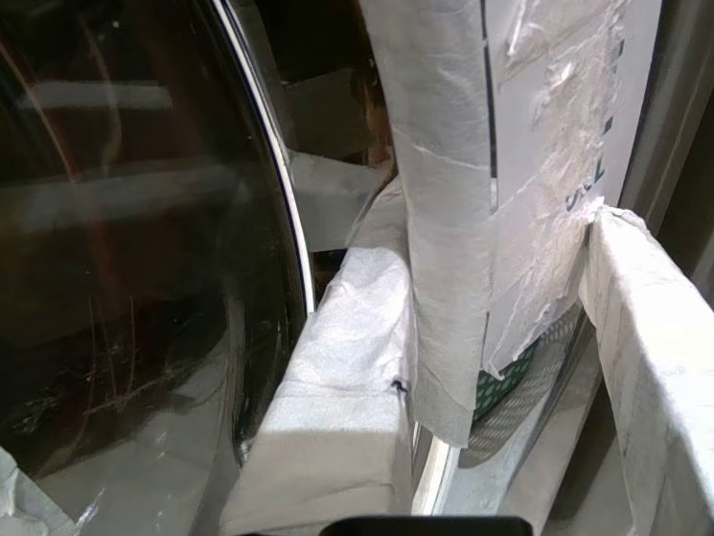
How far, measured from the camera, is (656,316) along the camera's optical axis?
97mm

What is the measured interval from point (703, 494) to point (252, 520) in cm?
5.2

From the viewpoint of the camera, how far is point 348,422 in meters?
0.08

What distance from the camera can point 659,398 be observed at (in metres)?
0.08

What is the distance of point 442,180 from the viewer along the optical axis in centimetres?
9.2

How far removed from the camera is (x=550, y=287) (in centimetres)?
12.9

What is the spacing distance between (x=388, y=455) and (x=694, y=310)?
0.186 feet

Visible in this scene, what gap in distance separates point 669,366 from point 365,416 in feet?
0.15

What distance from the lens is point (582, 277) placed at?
0.14 metres

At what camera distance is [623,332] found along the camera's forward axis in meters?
0.10

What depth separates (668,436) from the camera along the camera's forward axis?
80 mm

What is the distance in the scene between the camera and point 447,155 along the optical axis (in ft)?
0.29

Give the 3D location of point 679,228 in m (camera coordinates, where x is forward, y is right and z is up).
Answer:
(0.211, 0.115, 0.014)

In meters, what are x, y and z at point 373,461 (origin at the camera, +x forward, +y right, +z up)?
(0.079, 0.002, -0.024)

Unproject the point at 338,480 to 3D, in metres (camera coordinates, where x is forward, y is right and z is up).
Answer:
(0.077, -0.002, -0.025)
